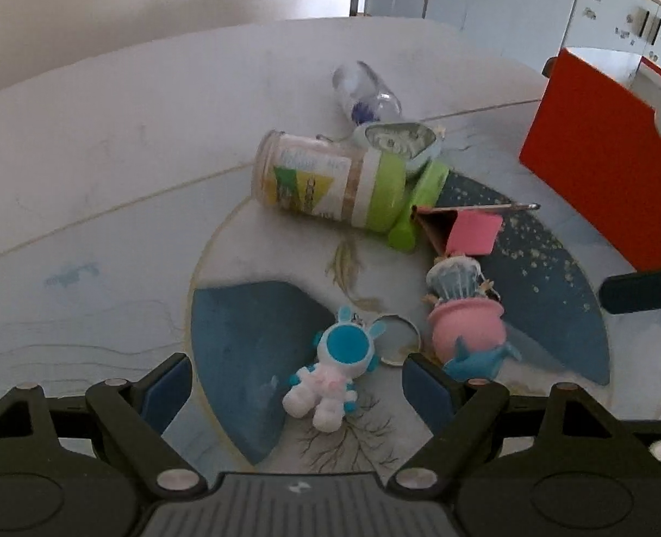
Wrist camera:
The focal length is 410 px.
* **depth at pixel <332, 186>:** 20.6 centimeters
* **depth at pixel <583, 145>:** 24.9 centimeters
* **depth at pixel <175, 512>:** 4.7 centimeters
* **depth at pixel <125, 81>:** 33.1 centimeters
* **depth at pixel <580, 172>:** 26.0 centimeters
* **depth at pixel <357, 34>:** 45.1 centimeters
